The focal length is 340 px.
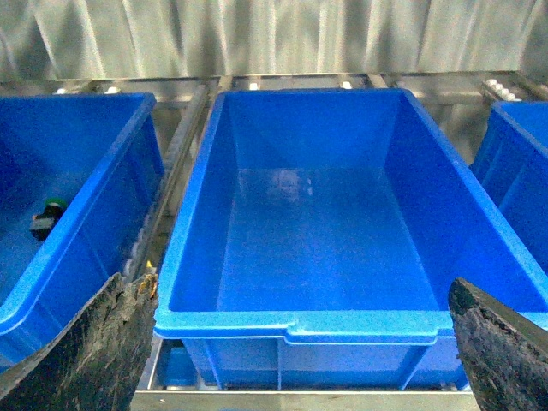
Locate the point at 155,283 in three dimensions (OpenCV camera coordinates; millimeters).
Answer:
(-35, 22, 99)

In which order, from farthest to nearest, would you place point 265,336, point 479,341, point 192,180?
point 192,180
point 265,336
point 479,341

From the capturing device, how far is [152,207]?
645 millimetres

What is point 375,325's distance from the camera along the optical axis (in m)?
0.272

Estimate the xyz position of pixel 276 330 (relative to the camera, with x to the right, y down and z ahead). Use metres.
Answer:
(0.001, 0.100, 0.280)

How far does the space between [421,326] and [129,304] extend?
254 millimetres

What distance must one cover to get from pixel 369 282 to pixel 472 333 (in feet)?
1.470

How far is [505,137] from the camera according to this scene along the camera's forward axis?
54.0cm

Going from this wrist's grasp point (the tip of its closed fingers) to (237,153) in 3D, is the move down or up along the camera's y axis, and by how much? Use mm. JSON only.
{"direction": "up", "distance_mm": 143}

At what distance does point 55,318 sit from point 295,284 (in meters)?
0.312

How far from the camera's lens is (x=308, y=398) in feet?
1.202

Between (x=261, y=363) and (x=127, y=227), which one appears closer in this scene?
(x=261, y=363)

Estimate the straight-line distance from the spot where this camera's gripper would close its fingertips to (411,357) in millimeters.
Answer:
292

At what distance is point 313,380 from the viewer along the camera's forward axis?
1.263 ft

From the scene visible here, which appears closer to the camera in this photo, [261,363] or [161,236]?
[261,363]

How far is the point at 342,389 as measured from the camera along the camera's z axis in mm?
391

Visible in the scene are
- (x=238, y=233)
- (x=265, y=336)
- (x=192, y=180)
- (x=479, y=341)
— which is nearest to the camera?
(x=479, y=341)

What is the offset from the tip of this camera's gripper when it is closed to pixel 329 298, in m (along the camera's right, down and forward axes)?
(0.073, 0.108, 0.401)

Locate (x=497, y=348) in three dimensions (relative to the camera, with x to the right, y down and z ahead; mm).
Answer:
(52, 33, 79)

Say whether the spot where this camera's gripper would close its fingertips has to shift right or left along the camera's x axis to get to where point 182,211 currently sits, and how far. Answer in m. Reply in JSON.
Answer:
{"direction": "left", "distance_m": 0.112}

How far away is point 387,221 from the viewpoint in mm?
622

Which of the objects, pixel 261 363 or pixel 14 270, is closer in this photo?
pixel 261 363

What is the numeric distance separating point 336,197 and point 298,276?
21.4cm

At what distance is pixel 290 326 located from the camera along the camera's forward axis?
276 mm

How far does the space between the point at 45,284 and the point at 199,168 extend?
221 mm

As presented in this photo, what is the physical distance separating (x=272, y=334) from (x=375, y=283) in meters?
0.280

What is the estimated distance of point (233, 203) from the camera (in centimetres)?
66.7
